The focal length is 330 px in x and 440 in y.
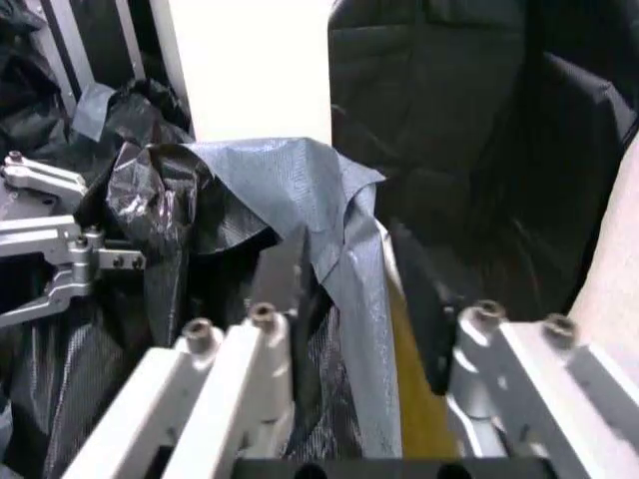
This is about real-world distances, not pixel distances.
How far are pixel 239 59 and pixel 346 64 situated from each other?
29.4cm

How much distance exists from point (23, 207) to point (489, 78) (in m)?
0.371

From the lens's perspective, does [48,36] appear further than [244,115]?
Yes

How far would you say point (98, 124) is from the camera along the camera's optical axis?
0.824m

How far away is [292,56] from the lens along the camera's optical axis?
0.486m

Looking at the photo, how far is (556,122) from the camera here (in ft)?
0.845

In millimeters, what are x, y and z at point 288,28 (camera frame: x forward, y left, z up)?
(472, 38, 233)

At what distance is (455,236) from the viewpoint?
40.7 cm

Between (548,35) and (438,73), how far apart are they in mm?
97

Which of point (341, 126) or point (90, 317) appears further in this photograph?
point (341, 126)

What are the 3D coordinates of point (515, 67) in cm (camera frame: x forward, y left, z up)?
(29.4, -18.5, 11.9)

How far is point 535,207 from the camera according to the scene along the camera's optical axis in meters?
0.292

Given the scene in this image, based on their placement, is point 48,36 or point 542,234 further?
point 48,36

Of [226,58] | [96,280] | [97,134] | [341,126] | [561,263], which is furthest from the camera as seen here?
[97,134]

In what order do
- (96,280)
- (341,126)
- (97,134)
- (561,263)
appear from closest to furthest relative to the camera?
1. (96,280)
2. (561,263)
3. (341,126)
4. (97,134)

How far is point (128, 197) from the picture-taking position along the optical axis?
19.2 centimetres

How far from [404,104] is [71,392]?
0.344 meters

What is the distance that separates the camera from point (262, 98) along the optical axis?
565mm

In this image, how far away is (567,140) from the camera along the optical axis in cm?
24.9

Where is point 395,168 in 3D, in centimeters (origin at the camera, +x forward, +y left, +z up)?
(39.9, -10.0, 6.8)

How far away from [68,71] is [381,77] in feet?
3.246

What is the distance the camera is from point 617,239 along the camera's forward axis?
0.301 m

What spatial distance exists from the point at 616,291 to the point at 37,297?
46.4cm
